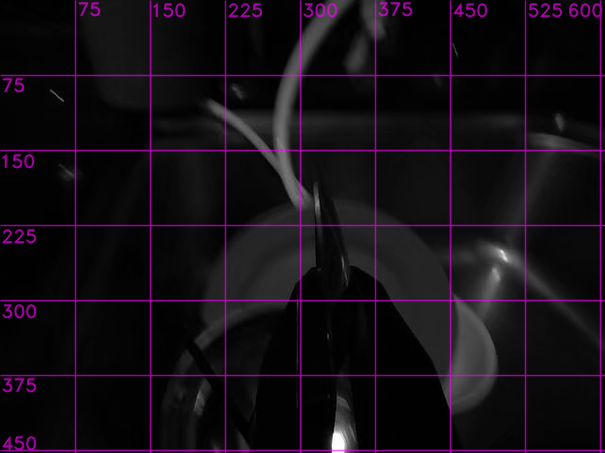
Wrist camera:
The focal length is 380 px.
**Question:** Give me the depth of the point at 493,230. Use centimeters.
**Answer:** 50.9 centimetres

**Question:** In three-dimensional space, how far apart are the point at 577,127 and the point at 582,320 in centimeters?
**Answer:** 23.0 centimetres

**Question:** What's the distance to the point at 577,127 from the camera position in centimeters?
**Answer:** 46.2 centimetres

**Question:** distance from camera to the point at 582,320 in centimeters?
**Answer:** 42.5 centimetres

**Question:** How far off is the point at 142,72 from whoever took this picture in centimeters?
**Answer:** 35.8 centimetres

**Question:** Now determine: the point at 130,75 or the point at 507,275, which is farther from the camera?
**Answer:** the point at 507,275

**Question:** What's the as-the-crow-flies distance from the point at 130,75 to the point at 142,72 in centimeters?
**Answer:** 1.2 centimetres

